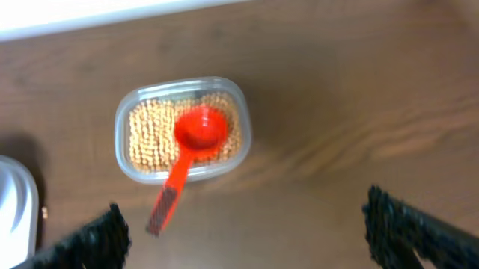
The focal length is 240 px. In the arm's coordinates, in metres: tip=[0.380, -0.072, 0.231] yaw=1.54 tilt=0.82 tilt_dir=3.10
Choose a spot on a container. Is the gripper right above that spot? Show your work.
Container: pixel (191, 88)
Going straight down, the gripper lands at: (235, 229)
Gap right in the image ≈ -0.057 m
Gap up in the image ≈ 0.168 m
Image right, in the arm's axes = (cos(yaw), sin(yaw)) = (cos(1.54), sin(1.54)) = (0.031, 1.000)
Image up, in the arm's axes = (-sin(yaw), cos(yaw)) = (-1.000, 0.031)
Move = gap right × image right + gap up × image up = -0.057 × (0.031, 1.000) + 0.168 × (-1.000, 0.031) = (-0.170, -0.052) m
Goal = tip + move = (0.380, -0.072) + (-0.170, -0.052) = (0.210, -0.124) m
Length of the move = √((-0.170)² + (-0.052)²) = 0.178 m
Lined up (within 0.02 m)? 0.178 ≥ 0.02, so no
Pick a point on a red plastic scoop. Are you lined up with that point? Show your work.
Red plastic scoop: pixel (202, 125)
Going straight down, the gripper lands at: (235, 229)
Gap right in the image ≈ -0.043 m
Gap up in the image ≈ 0.122 m
Image right, in the arm's axes = (cos(yaw), sin(yaw)) = (cos(1.54), sin(1.54)) = (0.031, 1.000)
Image up, in the arm's axes = (-sin(yaw), cos(yaw)) = (-1.000, 0.031)
Move = gap right × image right + gap up × image up = -0.043 × (0.031, 1.000) + 0.122 × (-1.000, 0.031) = (-0.123, -0.039) m
Goal = tip + move = (0.380, -0.072) + (-0.123, -0.039) = (0.257, -0.111) m
Length of the move = √((-0.123)² + (-0.039)²) = 0.129 m
Lined up (within 0.02 m)? 0.129 ≥ 0.02, so no
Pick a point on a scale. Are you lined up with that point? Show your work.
Scale: pixel (19, 193)
Going straight down, the gripper lands at: (235, 229)
Gap right in the image ≈ -0.270 m
Gap up in the image ≈ 0.040 m
Image right, in the arm's axes = (cos(yaw), sin(yaw)) = (cos(1.54), sin(1.54)) = (0.031, 1.000)
Image up, in the arm's axes = (-sin(yaw), cos(yaw)) = (-1.000, 0.031)
Move = gap right × image right + gap up × image up = -0.270 × (0.031, 1.000) + 0.040 × (-1.000, 0.031) = (-0.048, -0.269) m
Goal = tip + move = (0.380, -0.072) + (-0.048, -0.269) = (0.332, -0.341) m
Length of the move = √((-0.048)² + (-0.269)²) = 0.273 m
Lined up (within 0.02 m)? 0.273 ≥ 0.02, so no
